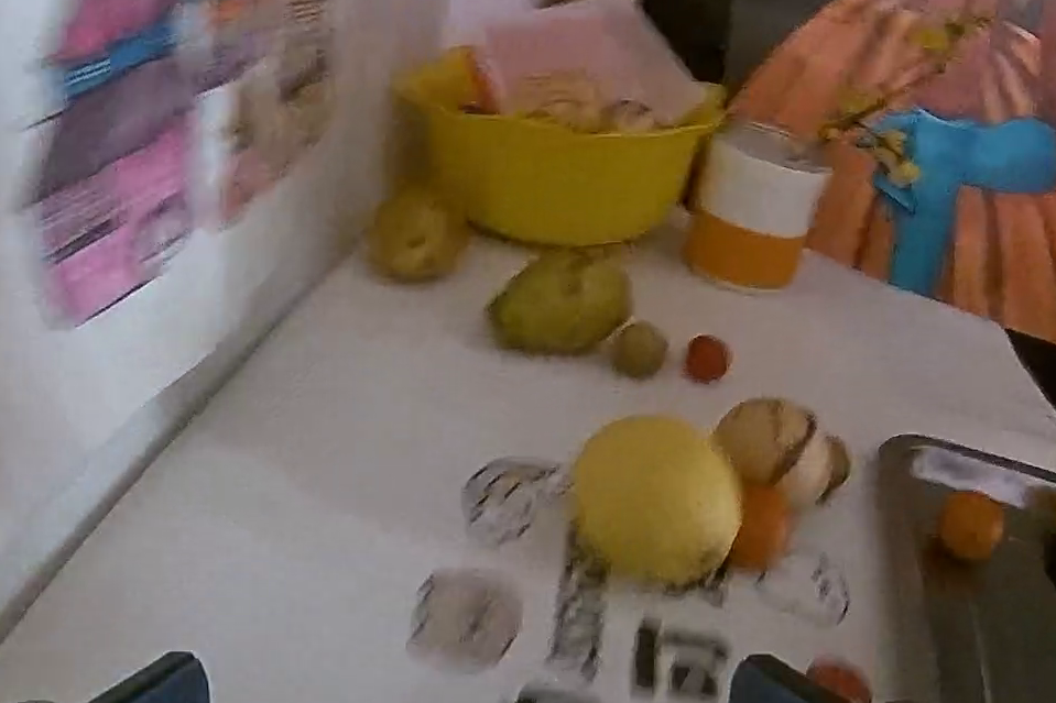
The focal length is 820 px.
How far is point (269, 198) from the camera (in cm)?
32.1
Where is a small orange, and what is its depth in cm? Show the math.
Location: (761, 526)
Edge pixels: (752, 573), (771, 486)
Size in pixels = √((771 - 752)² + (573 - 486)²) = 89 px
Real size ≈ 3.3 cm
Depth = focal length × real size / size in pixels = 820 × 3.3 / 89 = 30.4 cm
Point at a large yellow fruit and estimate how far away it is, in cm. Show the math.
Location: (654, 501)
Edge pixels: (568, 490), (745, 512)
Size in pixels = √((745 - 568)² + (512 - 490)²) = 178 px
Real size ≈ 6.0 cm
Depth = focal length × real size / size in pixels = 820 × 6.0 / 178 = 27.6 cm
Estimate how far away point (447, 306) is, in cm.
42.9
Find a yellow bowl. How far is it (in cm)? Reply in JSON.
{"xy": [555, 168], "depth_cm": 44.3}
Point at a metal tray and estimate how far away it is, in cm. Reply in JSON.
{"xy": [1012, 647], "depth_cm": 26.8}
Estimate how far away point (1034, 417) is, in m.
0.441
